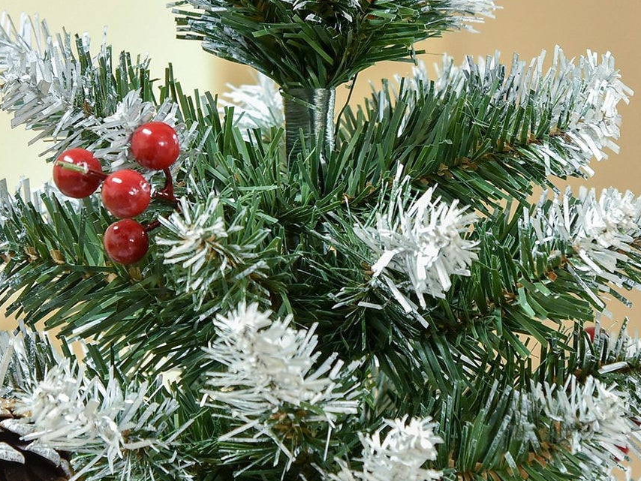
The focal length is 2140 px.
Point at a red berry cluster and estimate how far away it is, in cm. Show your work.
Pixel: (121, 186)
Endpoints: (102, 248), (149, 121)
Span in the image = sqrt((149 - 102)^2 + (248 - 121)^2) = 135 px
True span ≈ 4.4 cm
Distance = focal length * true span / span in the image = 2140 * 4.4 / 135 = 69.7 cm
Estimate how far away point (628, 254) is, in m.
0.721
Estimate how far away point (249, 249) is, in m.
0.679
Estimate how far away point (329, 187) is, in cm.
73.2
